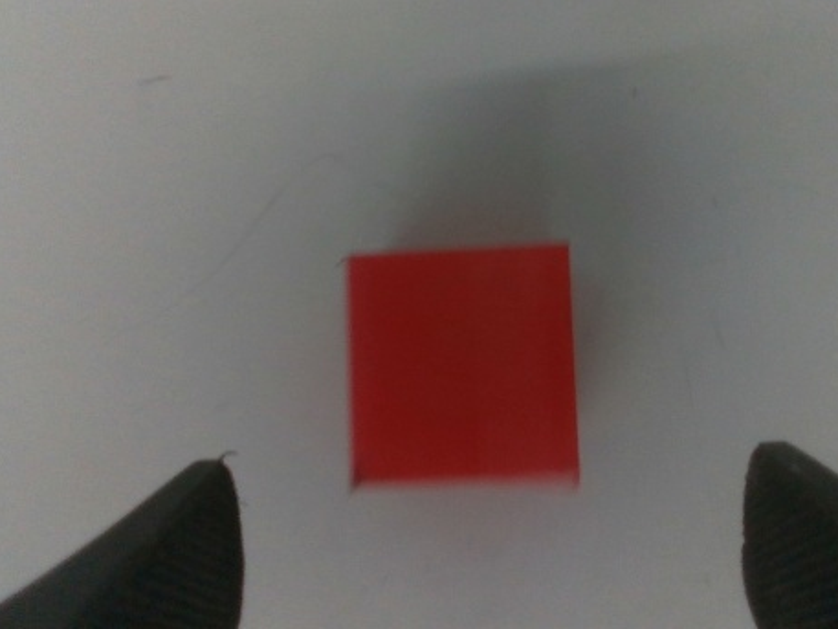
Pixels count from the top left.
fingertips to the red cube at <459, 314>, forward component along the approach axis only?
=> 6.8 centimeters.
